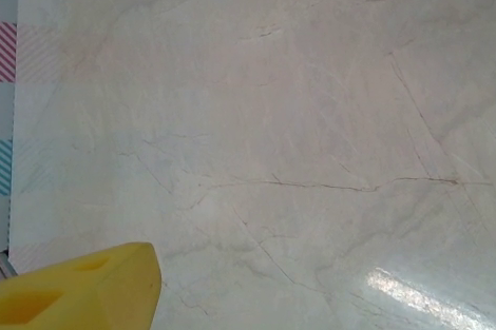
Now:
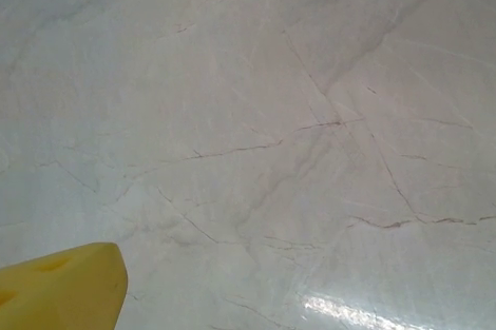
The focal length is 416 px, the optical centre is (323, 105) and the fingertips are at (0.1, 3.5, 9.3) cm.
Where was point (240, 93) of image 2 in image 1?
[330, 120]
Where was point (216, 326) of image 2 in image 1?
out of view
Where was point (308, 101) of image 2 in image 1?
[416, 147]
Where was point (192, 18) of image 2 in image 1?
[278, 21]
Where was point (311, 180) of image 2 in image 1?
[413, 244]
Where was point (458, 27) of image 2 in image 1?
out of view
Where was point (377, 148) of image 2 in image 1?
out of view
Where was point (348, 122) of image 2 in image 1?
[469, 184]
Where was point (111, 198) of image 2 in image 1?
[185, 204]
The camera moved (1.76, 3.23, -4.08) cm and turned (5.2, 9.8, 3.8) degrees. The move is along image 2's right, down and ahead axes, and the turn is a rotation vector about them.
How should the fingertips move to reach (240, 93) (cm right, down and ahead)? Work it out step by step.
Same point in image 1: (330, 120)
Lens distortion: small
With the camera's turn undone = (330, 120) rotated by (-5.2, -9.8, -3.8) degrees = (260, 160)
Parallax in y = 160 − 93 = 67 px
Pixels from centre = 160 − 105 = 55 px
Depth = (focal length × move down − pixels from centre × move ahead) ÷ parallax = (416 × 3.23 − 55 × (-4.08)) ÷ 67 = (1343.68 − (-224.4)) ÷ 67 = 1568.08 ÷ 67 = 23.4 cm
Right of the camera = (x − centre x) × depth ÷ focal length = (240 − 323) × 23.4 ÷ 416 = -4.7 cm
Down from the camera = (y − centre y) × depth ÷ focal length = (93 − 105) × 23.4 ÷ 416 = -0.7 cm
Offset = (right, down, depth) − fingertips = (-4.7, -0.7, 23.4) − (0.1, 3.5, 9.3) = (-4.8, -4.2, 14.1) cm
Between the fingers? no
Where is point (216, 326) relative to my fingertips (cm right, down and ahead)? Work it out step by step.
Same point in image 1: out of view, so can't triangulate
Estimated depth ≈ 23.6 cm
Right of the camera ≈ -6.1 cm
Down from the camera ≈ 12.7 cm
Offset = (right, down, depth) − fingertips = (-6.1, 12.7, 23.6) − (0.1, 3.5, 9.3) = (-6.2, 9.2, 14.3) cm
Between the fingers? no
